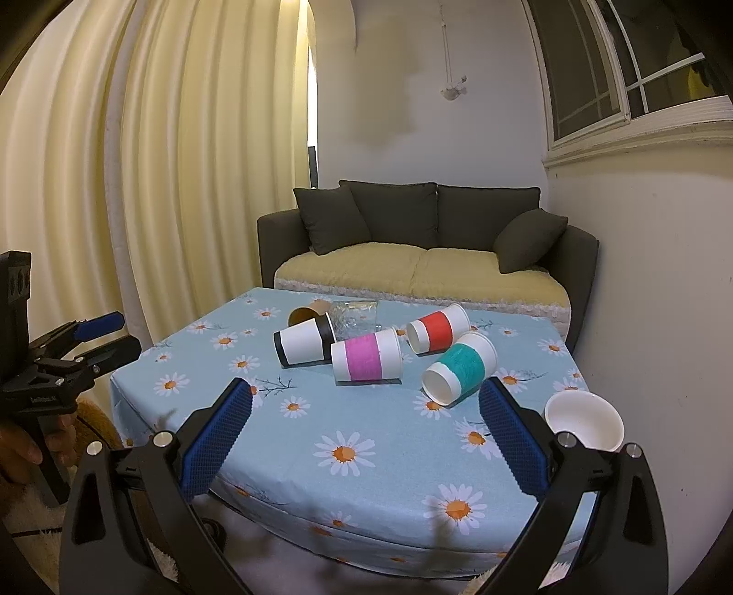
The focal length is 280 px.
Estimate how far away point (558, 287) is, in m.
0.82
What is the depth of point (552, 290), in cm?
81.0
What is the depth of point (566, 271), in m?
0.81
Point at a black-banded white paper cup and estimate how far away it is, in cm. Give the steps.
Position in the image: (306, 342)
Edge pixels: (277, 353), (334, 335)
Span in pixels = √((334 - 277)² + (353 - 335)²) = 60 px
True span ≈ 9.1 cm
Depth = focal length · true span / span in pixels = 280 · 9.1 / 60 = 42.5 cm
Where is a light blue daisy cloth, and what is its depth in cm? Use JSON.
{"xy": [378, 478], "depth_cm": 24.0}
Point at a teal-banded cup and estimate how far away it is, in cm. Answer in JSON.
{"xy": [469, 362], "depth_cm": 32.9}
